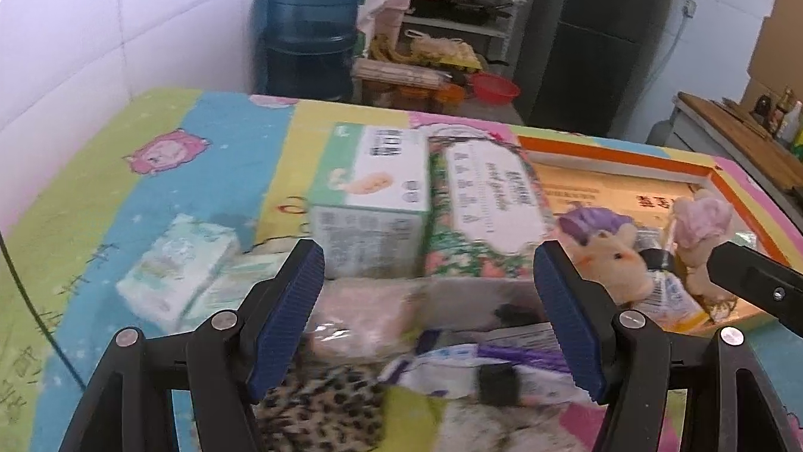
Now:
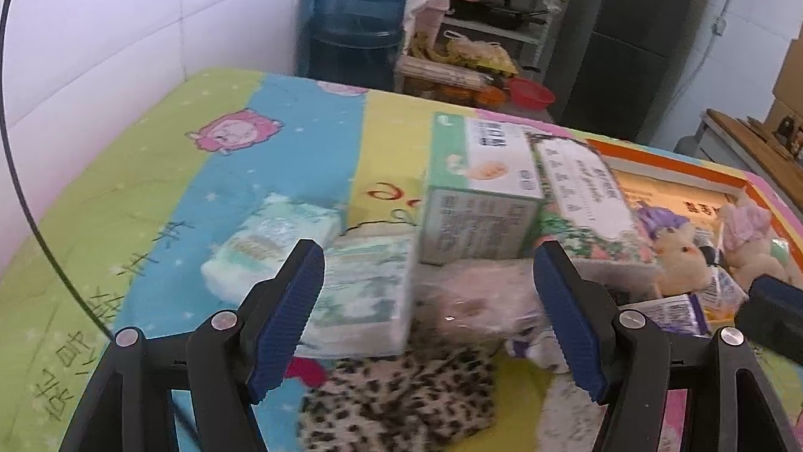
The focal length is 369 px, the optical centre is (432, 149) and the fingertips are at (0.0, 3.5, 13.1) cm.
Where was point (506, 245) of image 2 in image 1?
[400, 261]
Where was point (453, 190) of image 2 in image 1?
[330, 207]
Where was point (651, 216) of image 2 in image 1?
[585, 218]
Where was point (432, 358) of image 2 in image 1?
[312, 377]
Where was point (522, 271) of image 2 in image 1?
[392, 292]
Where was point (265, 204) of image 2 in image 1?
[171, 225]
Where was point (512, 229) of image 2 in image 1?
[402, 244]
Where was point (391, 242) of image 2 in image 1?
[274, 260]
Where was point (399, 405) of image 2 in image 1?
[271, 421]
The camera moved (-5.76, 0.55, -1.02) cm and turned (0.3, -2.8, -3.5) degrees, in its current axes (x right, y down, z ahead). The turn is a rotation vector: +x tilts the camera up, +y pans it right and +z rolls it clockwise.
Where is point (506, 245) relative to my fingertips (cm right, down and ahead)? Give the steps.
Match in image 1: (400, 261)
Lens distortion: small
With the camera's turn undone = (400, 261) rotated by (-0.3, 2.8, 3.5) degrees = (411, 261)
Parallax in x = 411 - 506 = -95 px
Pixels from centre = 411 - 432 = -21 px
Depth = (focal length · move right - pixels from centre · move ahead) / parallax = (369 · (-5.76) - (-21) · (-1.02)) / (-95) = (-2125.44 - 21.42) / (-95) = -2146.86 / (-95) = 22.6 cm
Right of the camera ≈ 4.7 cm
Down from the camera ≈ 6.1 cm
Offset = (right, down, depth) - fingertips = (4.7, 6.1, 22.6) - (0.0, 3.5, 13.1) = (4.7, 2.6, 9.5) cm
If I closed now, would that point be between the fingertips? no
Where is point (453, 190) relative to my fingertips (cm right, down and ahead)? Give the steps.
Match in image 1: (330, 207)
Lens distortion: small
With the camera's turn undone = (330, 207) rotated by (-0.3, 2.8, 3.5) degrees = (346, 203)
Parallax in x = 346 - 453 = -107 px
Pixels from centre = 346 - 432 = -86 px
Depth = (focal length · move right - pixels from centre · move ahead) / parallax = (369 · (-5.76) - (-86) · (-1.02)) / (-107) = (-2125.44 - 87.72) / (-107) = -2213.16 / (-107) = 20.7 cm
Right of the camera = (x - centre x) · depth / focal length = (453 - 432) · 20.7 / 369 = 1.2 cm
Down from the camera = (y - centre y) · depth / focal length = (190 - 149) · 20.7 / 369 = 2.3 cm
Offset = (right, down, depth) - fingertips = (1.2, 2.3, 20.7) - (0.0, 3.5, 13.1) = (1.2, -1.2, 7.6) cm
If I closed now, would that point be between the fingertips? no
